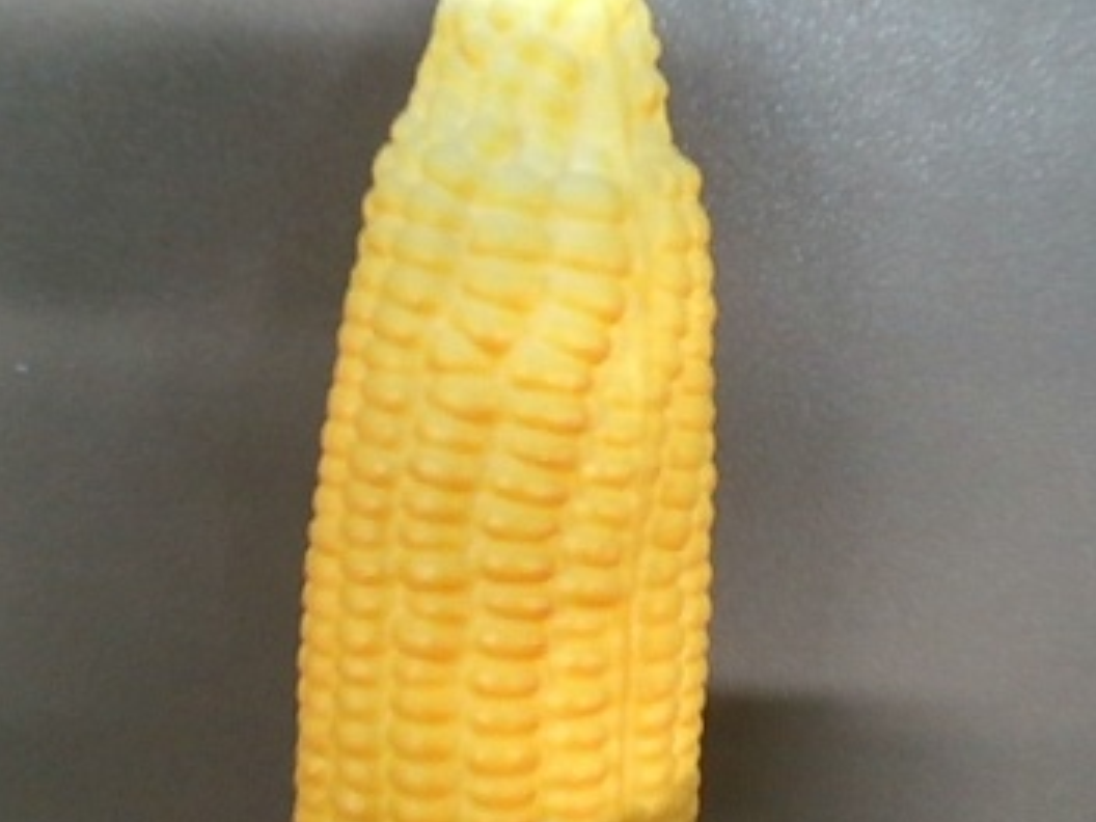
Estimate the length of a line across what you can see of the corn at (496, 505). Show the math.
Actual size ≈ 4.2 cm
Edges: (311, 500), (713, 513)
Size in the image = √((713 − 311)² + (513 − 500)²) = 402 px
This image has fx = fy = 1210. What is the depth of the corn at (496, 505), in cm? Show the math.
Depth = focal length × actual size ÷ size in the image = 1210 × 4.2 ÷ 402 = 12.6 cm
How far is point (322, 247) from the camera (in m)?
0.147
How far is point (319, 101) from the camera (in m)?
0.142
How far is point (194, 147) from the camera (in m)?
0.144
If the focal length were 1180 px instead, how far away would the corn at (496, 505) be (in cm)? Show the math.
Depth = focal length × actual size ÷ size in the image = 1180 × 4.2 ÷ 402 = 12.3 cm
